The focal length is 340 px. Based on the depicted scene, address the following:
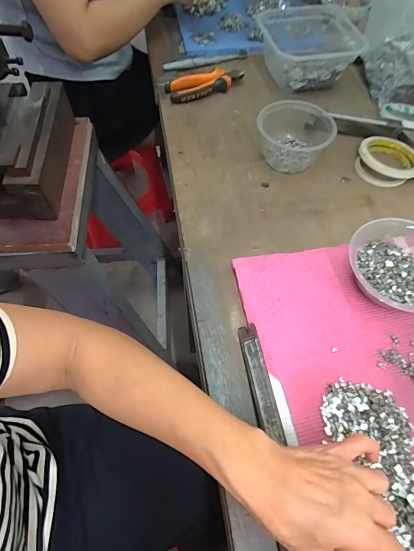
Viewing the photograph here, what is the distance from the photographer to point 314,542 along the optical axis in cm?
24.7

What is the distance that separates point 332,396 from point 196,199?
0.318 meters

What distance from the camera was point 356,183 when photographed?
52.8 cm

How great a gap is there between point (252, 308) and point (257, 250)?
0.093 m

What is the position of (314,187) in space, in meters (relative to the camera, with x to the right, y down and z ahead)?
(0.163, -0.133, 0.517)

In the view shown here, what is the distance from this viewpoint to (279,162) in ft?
1.770

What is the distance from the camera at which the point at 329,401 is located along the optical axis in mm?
353

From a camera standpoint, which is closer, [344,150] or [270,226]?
[270,226]

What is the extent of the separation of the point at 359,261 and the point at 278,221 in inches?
4.95

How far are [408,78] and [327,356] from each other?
0.534 meters

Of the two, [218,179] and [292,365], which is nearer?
[292,365]

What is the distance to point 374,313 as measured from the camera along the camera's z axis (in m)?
0.409

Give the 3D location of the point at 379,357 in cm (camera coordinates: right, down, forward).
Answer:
(19.1, 9.0, 38.1)

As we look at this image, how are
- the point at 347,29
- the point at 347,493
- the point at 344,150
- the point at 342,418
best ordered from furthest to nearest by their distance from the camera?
the point at 347,29 → the point at 344,150 → the point at 342,418 → the point at 347,493

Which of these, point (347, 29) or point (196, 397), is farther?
point (347, 29)

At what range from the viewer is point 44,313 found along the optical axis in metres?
0.318

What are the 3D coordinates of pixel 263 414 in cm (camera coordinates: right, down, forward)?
(5.6, 13.8, 34.1)

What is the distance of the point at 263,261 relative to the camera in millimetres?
440

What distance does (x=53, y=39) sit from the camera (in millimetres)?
683

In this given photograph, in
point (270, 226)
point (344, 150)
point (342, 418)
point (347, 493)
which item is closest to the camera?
point (347, 493)

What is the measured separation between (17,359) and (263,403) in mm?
229

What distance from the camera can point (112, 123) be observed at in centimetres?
82.0

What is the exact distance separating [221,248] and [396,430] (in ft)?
0.925
